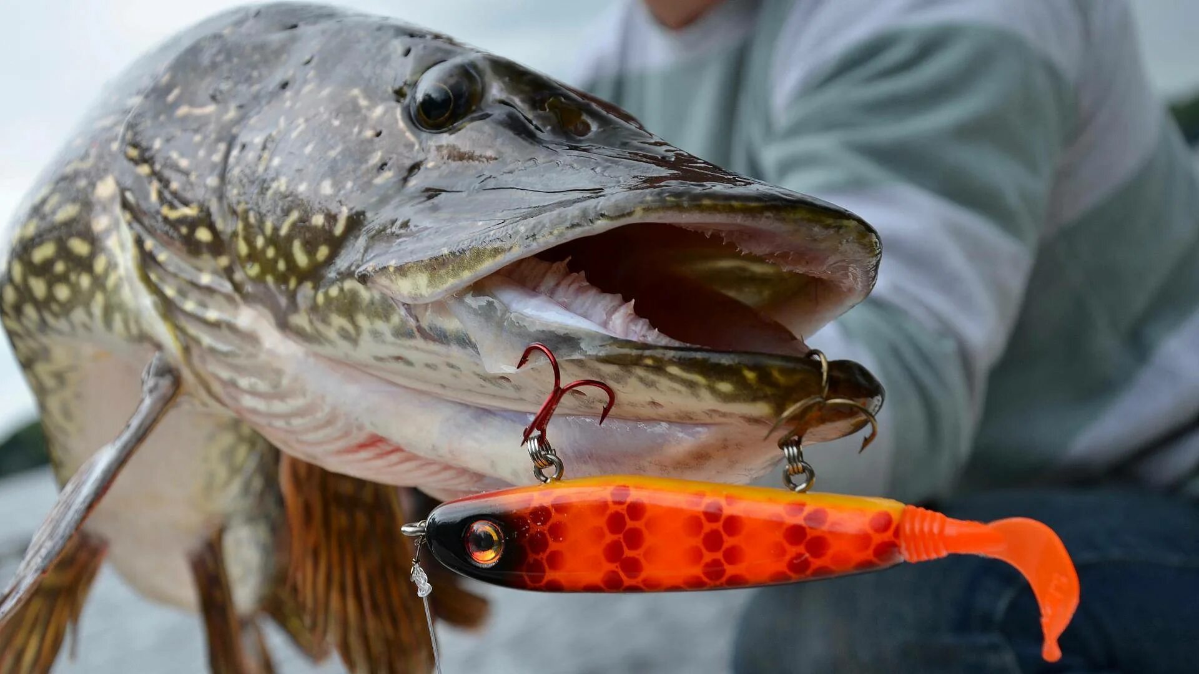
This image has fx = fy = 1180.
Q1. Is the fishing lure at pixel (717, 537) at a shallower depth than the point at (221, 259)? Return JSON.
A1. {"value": true}

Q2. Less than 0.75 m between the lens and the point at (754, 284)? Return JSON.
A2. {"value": true}

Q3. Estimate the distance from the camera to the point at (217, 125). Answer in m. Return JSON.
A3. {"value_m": 0.479}

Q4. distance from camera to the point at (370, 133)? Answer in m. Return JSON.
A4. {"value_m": 0.436}

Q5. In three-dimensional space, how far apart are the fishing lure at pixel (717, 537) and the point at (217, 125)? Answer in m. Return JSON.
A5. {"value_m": 0.277}

